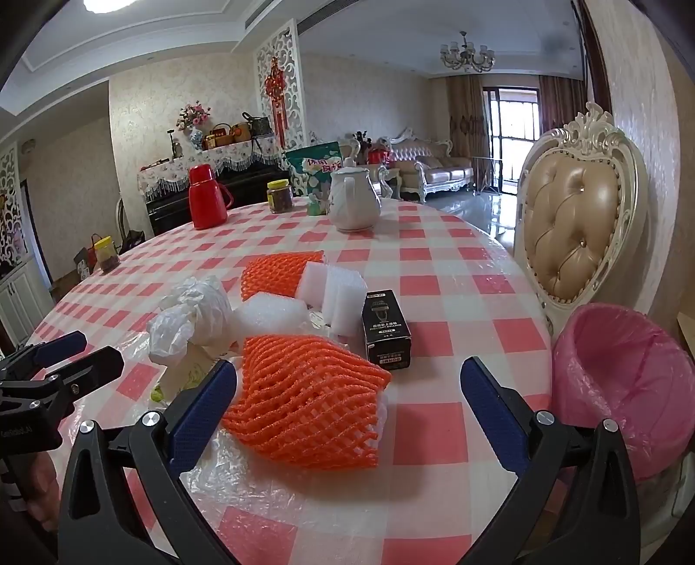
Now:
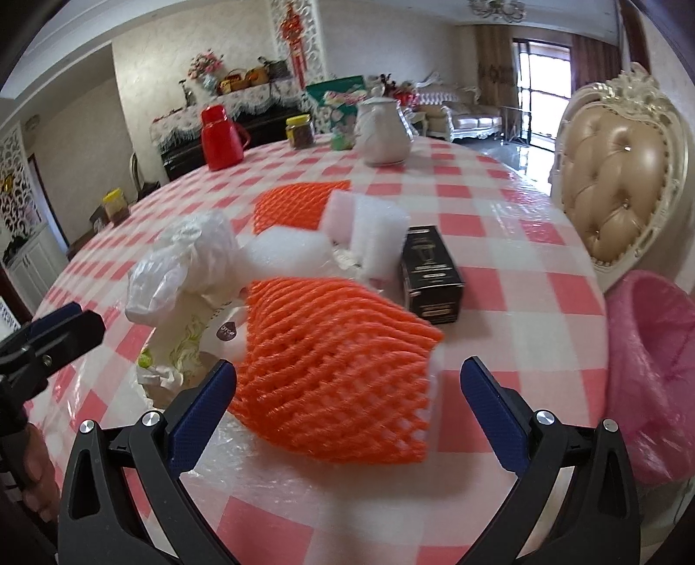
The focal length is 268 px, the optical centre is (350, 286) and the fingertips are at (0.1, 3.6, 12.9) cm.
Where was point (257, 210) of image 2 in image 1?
[244, 276]
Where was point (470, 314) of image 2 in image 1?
[421, 360]
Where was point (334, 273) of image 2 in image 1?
[308, 331]
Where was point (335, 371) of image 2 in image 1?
[309, 398]
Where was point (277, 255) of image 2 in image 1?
[264, 317]
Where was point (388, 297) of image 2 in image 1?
[349, 349]
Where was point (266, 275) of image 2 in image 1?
[256, 333]
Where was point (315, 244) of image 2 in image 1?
[293, 308]
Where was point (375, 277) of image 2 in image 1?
[342, 334]
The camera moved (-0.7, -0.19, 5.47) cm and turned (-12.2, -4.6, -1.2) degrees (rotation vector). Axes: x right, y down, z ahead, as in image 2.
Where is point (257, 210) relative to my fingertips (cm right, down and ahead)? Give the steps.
In image 1: (244, 276)
Lens distortion: small
Without the rotation = (244, 276) rotated by (12.2, 4.6, 1.2) degrees = (266, 217)
Shift in x = 266 − 257 = 9 px, too small to triangulate
Depth ≈ 28.8 cm
Right of the camera ≈ -10.8 cm
Down from the camera ≈ -8.9 cm
Offset = (right, down, depth) − fingertips = (-10.8, -8.9, 28.8) − (0.1, 3.6, 12.9) = (-10.9, -12.5, 15.9) cm
Would the fingertips close on that exact spot? no
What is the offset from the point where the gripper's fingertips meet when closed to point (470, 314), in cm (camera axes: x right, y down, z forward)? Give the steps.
In image 1: (421, 360)
Lens distortion: too large to triangulate
Depth ≈ 20.0 cm
Right of the camera ≈ 9.7 cm
Down from the camera ≈ 2.2 cm
Offset = (right, down, depth) − fingertips = (9.7, 2.2, 20.0) − (0.1, 3.6, 12.9) = (9.6, -1.4, 7.1) cm
Would the fingertips close on that exact spot? no
